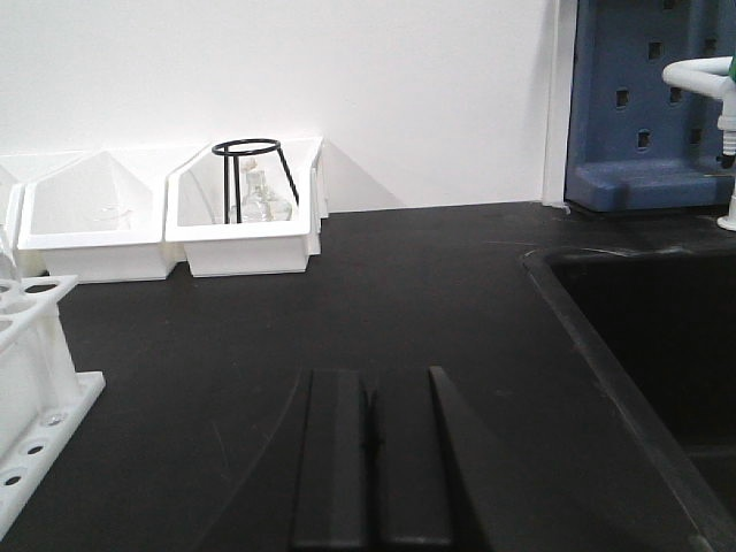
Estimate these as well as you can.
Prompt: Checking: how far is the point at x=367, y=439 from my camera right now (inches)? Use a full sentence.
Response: Looking through the camera, the point at x=367, y=439 is about 3.5 inches away.

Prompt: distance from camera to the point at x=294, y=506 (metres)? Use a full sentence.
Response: Along the camera's viewing axis, the point at x=294, y=506 is 0.073 metres out.

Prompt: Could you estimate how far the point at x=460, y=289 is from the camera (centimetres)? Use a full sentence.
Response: The point at x=460, y=289 lies at roughly 57.8 centimetres from the camera.

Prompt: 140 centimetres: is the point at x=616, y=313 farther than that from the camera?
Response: No.

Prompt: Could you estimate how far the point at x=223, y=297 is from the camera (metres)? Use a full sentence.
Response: From where the picture was taken, the point at x=223, y=297 is about 0.596 metres away.

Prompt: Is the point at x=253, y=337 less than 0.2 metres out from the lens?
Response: No.

